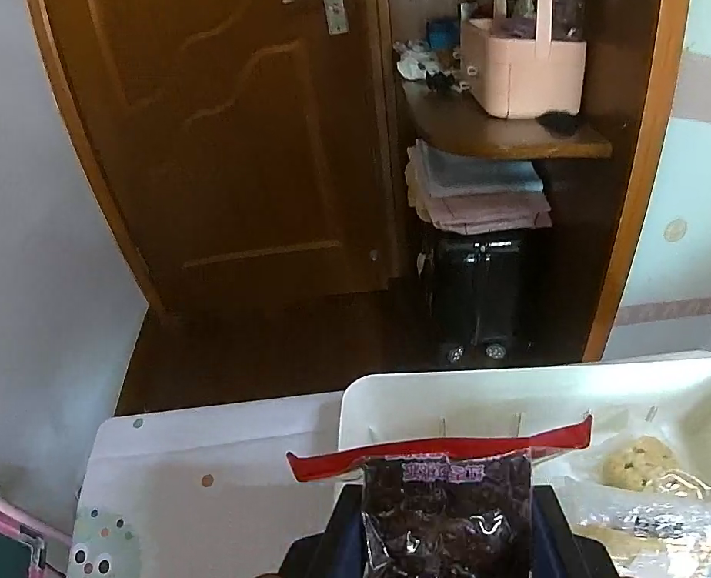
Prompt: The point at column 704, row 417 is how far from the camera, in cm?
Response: 31.1 cm

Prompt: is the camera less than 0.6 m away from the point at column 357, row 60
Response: no

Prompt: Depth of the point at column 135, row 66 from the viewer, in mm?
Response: 1078 mm

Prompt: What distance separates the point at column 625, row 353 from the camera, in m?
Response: 0.946 m

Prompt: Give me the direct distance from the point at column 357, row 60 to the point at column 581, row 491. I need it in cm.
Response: 109.1 cm

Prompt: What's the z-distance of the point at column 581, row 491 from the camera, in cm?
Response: 27.8 cm

